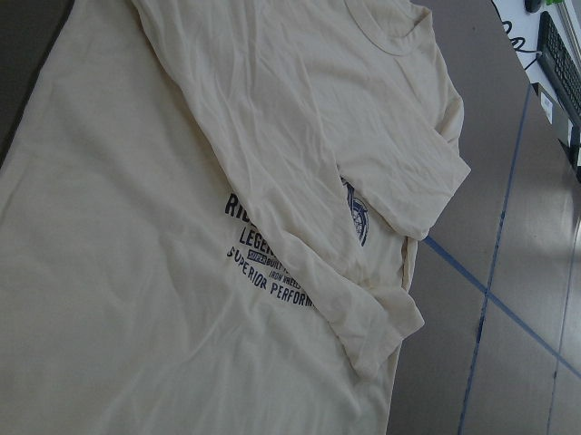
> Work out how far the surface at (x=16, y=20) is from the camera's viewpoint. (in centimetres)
22.0 cm
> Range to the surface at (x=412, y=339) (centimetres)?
49.1 cm
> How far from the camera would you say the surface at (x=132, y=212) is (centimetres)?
26.1 cm
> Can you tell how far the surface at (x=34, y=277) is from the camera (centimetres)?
22.4 cm
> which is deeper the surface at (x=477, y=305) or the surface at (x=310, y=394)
the surface at (x=477, y=305)
